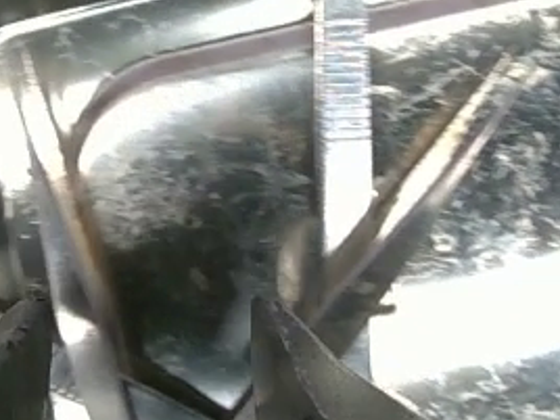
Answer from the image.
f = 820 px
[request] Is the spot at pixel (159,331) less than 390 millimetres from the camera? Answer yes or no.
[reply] yes
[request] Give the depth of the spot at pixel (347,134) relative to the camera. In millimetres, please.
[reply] 165 millimetres
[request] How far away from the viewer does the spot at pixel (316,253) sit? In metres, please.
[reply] 0.169 metres
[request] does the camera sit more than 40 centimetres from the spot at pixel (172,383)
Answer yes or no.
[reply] no
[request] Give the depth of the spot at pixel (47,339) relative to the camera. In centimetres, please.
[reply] 13.4 centimetres
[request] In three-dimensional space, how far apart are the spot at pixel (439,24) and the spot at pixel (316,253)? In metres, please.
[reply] 0.052 metres
